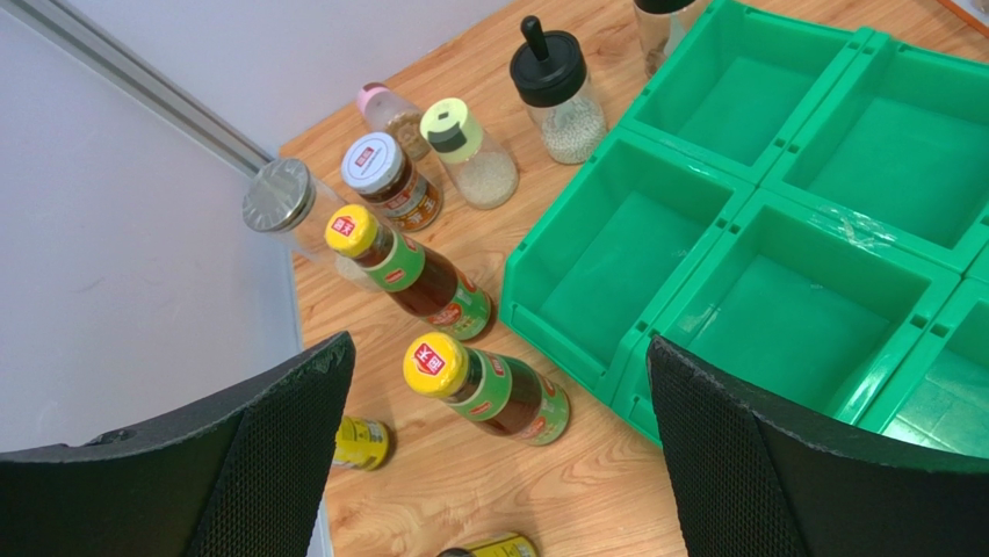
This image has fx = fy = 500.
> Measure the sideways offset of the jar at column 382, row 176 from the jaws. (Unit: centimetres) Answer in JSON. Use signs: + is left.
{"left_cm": 11.2}
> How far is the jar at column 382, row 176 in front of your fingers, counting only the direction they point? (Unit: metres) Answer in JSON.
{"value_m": 0.286}
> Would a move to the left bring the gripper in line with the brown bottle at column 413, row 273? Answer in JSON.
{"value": true}
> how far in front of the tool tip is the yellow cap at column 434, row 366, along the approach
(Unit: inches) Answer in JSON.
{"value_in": 1.9}
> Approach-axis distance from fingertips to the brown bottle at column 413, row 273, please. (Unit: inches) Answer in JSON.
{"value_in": 5.9}
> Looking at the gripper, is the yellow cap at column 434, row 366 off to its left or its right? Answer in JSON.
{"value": "left"}
